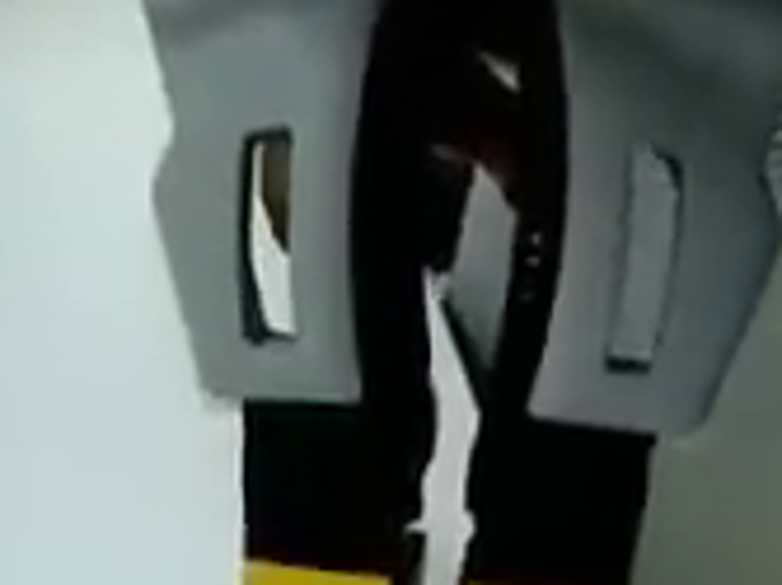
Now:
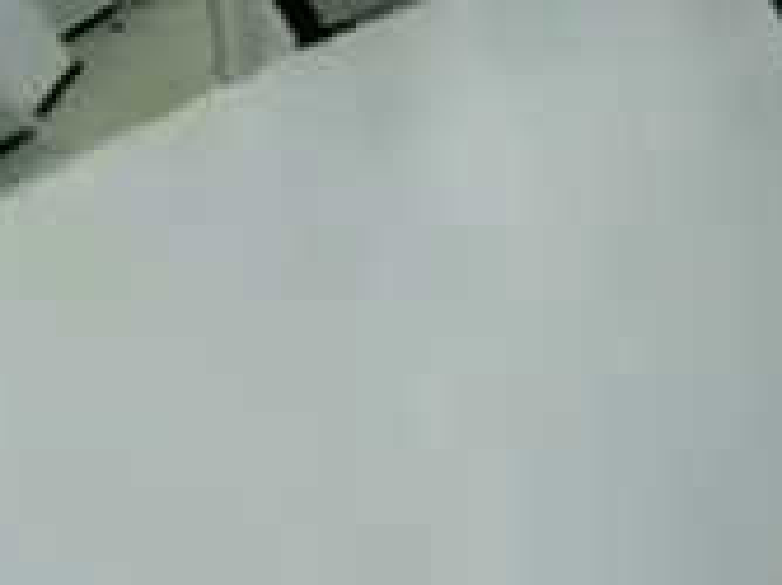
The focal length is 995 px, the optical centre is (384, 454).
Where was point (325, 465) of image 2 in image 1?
out of view
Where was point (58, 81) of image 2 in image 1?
out of view
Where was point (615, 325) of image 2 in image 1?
[115, 277]
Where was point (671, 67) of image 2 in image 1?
hidden
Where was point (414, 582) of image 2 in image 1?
out of view
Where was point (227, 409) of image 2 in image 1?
out of view
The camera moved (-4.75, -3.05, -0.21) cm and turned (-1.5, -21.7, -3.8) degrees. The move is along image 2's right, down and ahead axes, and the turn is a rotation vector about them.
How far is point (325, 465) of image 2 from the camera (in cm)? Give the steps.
Same point in image 1: out of view, so can't triangulate
Depth ≈ 42.1 cm
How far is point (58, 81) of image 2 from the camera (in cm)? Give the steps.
Same point in image 1: out of view, so can't triangulate
Depth ≈ 433.4 cm
